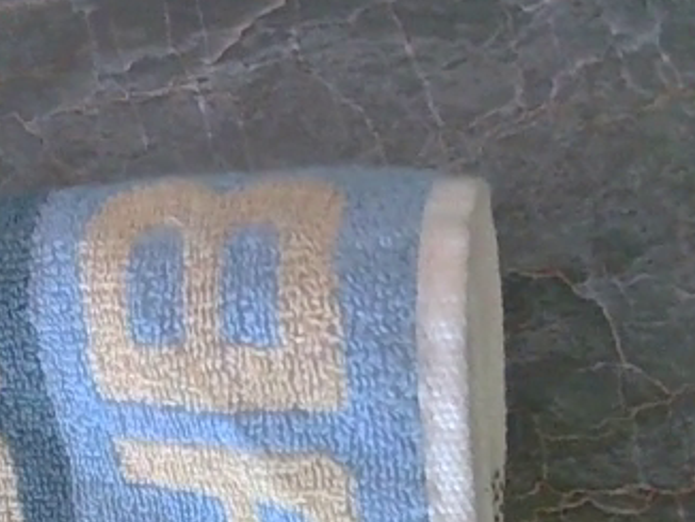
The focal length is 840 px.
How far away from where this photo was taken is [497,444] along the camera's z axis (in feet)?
0.416

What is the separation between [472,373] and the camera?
0.108 metres

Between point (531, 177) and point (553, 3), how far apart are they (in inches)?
1.03

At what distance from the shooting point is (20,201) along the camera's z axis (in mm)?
132

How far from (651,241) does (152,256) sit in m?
0.074

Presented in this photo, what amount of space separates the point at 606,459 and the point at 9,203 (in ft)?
0.337

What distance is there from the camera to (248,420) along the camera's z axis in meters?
0.115

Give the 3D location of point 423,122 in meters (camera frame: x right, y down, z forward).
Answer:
(0.012, -0.022, 0.137)

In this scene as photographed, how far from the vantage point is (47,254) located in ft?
0.409

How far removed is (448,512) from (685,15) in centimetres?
7.9

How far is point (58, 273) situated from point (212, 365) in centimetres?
2.9

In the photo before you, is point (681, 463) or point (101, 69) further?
point (101, 69)

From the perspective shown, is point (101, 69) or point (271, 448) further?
point (101, 69)

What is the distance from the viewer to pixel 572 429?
131mm

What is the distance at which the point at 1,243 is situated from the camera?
128mm

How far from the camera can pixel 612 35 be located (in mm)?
131

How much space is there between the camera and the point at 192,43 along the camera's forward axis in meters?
0.147

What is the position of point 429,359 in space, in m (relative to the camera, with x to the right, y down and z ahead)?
(0.010, 0.013, 0.106)

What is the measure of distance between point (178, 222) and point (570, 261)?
0.196 ft

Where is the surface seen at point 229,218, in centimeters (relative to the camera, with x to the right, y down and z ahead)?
(-1.7, -0.6, 11.6)

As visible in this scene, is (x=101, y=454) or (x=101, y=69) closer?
(x=101, y=454)
